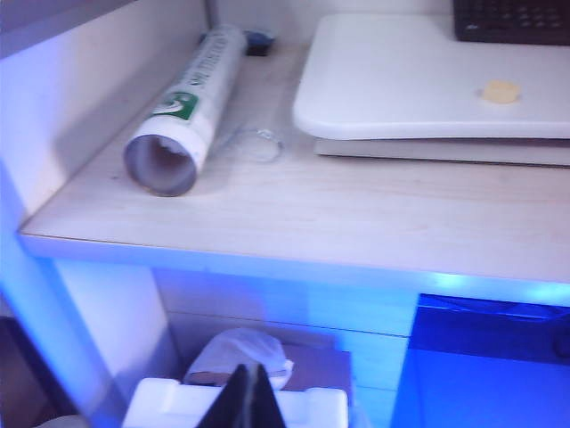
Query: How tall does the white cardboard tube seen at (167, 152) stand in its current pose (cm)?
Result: 6.7 centimetres.
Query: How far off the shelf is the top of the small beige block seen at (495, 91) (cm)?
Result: 6.9 centimetres.
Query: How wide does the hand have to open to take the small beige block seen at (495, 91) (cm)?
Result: 3.4 centimetres.
